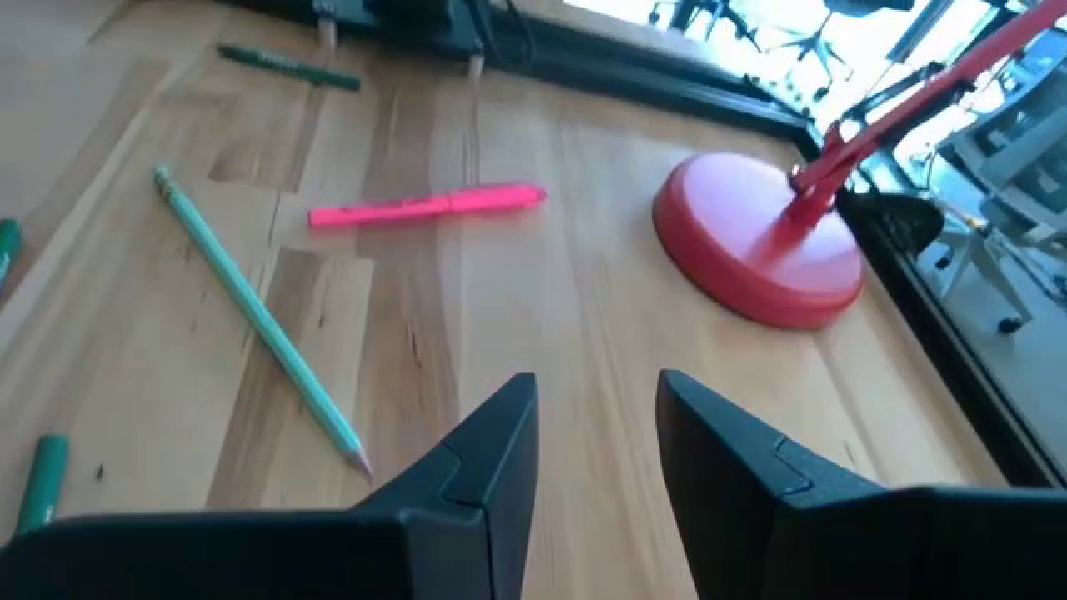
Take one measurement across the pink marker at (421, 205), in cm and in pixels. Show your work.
True span ≈ 13.4 cm
Edge pixels: (308, 218), (543, 192)
Span in the image = √((543 - 308)² + (218 - 192)²) = 236 px
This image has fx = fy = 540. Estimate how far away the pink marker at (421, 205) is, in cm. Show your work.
Distance = focal length × true span / span in the image = 540 × 13.4 / 236 = 30.7 cm
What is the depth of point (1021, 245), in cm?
178.7
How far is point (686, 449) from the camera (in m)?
0.09
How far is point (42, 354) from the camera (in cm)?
19.9
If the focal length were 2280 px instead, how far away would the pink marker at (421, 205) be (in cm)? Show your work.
Distance = focal length × true span / span in the image = 2280 × 13.4 / 236 = 129.5 cm
